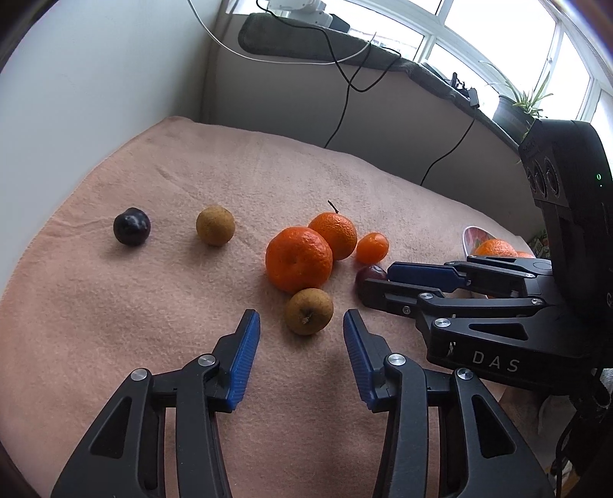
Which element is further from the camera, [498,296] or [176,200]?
[176,200]

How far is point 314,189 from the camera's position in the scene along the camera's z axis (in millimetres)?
233

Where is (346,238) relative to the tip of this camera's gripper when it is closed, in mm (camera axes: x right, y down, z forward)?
(31, -45, 29)

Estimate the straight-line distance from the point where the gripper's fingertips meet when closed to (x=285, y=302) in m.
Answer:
0.016

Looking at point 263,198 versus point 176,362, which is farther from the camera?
point 263,198

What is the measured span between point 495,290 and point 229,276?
0.174 meters

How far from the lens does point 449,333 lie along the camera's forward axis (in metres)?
0.071

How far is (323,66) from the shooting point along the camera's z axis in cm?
31.7

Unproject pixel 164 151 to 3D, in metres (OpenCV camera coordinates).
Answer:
(-0.151, -0.113, 0.209)

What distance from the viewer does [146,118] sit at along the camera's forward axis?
0.214 m

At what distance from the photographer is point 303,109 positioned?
0.379 meters

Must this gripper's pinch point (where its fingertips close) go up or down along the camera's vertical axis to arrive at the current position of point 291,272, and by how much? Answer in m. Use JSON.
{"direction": "up", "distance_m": 0.024}

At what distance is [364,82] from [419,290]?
398 millimetres

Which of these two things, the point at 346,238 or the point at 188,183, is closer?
the point at 346,238

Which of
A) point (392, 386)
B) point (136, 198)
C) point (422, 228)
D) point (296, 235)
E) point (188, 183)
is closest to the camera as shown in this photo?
point (392, 386)

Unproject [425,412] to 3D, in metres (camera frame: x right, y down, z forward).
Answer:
(0.035, 0.044, 0.048)

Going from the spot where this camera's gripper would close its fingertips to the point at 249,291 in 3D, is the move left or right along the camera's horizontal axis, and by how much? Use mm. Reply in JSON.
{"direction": "left", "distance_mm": 32}

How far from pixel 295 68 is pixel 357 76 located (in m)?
0.111

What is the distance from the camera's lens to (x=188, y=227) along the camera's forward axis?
0.518 feet

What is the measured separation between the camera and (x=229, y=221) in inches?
5.84

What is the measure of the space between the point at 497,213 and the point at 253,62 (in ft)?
2.458

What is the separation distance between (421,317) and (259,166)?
208mm

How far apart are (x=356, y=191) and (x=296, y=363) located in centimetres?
19.7

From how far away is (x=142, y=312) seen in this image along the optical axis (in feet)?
0.352

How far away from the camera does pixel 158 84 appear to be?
0.205m

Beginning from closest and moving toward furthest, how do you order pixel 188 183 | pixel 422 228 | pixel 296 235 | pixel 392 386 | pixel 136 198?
pixel 392 386
pixel 296 235
pixel 136 198
pixel 188 183
pixel 422 228

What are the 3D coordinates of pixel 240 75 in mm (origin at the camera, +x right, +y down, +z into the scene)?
(-114, -331, 332)
